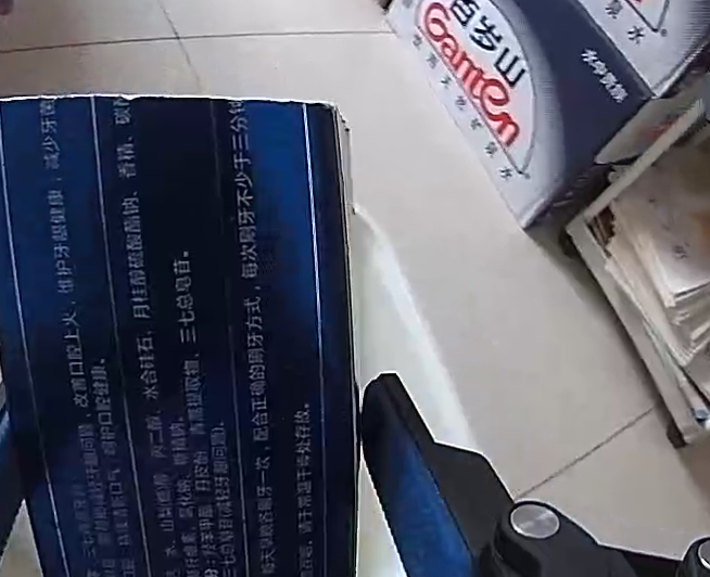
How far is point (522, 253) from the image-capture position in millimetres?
769

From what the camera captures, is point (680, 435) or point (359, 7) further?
point (359, 7)

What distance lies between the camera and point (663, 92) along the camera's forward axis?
1.979 ft

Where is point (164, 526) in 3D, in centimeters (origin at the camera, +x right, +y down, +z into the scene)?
(-2.9, 3.9, 10.1)

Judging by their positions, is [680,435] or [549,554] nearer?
[549,554]

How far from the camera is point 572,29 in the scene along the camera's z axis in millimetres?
653

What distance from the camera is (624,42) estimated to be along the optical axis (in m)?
0.619

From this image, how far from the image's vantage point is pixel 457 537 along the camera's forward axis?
0.081 m

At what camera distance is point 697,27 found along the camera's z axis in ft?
1.804

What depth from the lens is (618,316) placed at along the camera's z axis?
29.39 inches

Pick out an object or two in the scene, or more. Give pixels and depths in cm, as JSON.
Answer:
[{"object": "blue carton", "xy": [172, 410], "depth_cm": 9.7}]

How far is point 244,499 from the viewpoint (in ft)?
0.336

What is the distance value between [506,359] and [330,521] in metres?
0.600

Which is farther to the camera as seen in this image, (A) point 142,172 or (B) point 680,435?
(B) point 680,435

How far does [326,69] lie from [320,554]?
73.8 centimetres

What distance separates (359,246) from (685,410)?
56.3 centimetres

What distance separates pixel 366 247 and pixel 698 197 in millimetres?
608

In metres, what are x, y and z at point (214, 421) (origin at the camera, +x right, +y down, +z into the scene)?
(-0.021, 0.020, 0.099)
